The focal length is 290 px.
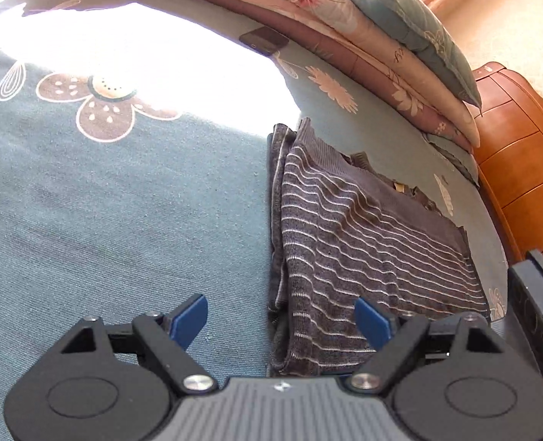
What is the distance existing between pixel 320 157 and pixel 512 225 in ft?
3.423

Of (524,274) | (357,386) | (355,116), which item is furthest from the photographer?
(355,116)

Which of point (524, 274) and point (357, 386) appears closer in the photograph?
point (357, 386)

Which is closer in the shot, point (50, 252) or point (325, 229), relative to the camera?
point (50, 252)

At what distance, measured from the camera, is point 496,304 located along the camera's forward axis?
22.06 inches

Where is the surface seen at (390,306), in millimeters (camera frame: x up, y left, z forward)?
(-99, -137, 299)

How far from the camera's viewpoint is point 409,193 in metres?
0.486

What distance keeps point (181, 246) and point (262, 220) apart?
8.8 cm

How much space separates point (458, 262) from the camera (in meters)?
0.470

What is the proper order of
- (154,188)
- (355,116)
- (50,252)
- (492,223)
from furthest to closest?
(492,223) → (355,116) → (154,188) → (50,252)

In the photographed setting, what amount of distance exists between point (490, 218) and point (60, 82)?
135.8 cm

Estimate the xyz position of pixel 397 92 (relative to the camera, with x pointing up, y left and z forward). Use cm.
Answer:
(41.5, -39.9, 78.3)

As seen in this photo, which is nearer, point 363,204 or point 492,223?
point 363,204

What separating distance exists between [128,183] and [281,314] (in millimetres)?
167

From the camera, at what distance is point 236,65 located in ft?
1.351

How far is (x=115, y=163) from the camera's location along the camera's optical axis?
21.7 cm

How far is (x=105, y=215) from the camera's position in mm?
192

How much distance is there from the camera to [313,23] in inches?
24.19

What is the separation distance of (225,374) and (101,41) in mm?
419

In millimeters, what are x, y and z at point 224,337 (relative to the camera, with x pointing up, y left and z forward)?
(-86, 35, 195)

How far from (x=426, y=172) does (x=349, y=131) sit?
30.8 cm

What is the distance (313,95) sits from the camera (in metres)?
0.501

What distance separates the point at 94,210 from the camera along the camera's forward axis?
18.8cm
